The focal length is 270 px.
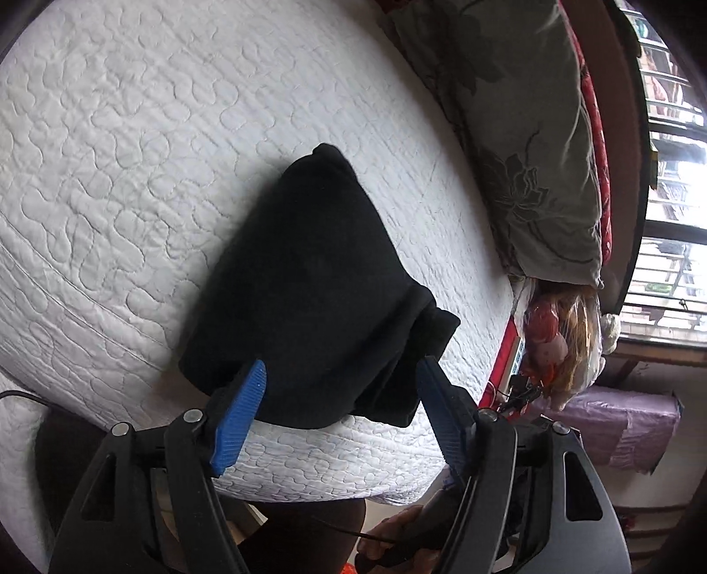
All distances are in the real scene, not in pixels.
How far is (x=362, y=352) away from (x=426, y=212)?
18.7 cm

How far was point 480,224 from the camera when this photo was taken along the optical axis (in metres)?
0.432

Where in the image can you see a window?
(676, 176)

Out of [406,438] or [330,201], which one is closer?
[330,201]

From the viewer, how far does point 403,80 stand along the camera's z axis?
0.851 ft

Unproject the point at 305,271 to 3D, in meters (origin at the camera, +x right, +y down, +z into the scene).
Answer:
(-0.020, -0.010, 0.151)

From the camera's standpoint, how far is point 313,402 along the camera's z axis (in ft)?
0.554

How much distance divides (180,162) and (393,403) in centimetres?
23.4

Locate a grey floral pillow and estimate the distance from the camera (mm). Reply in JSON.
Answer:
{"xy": [521, 132], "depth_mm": 287}

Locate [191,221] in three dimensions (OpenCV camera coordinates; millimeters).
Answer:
(-83, -38, 134)

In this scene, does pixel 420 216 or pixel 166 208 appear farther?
pixel 420 216

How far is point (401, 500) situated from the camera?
0.438 meters

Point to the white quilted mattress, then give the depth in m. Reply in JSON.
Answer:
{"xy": [132, 176], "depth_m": 0.105}

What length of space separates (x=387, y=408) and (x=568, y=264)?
0.501 metres

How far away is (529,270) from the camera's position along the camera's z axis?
0.513m

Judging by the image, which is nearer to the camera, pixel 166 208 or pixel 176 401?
pixel 166 208

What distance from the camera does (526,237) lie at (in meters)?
0.445

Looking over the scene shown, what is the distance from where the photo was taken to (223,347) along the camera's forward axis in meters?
0.131

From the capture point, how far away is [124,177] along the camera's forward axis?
0.333 feet

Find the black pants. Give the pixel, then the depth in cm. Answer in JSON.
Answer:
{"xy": [309, 282], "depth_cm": 15.3}
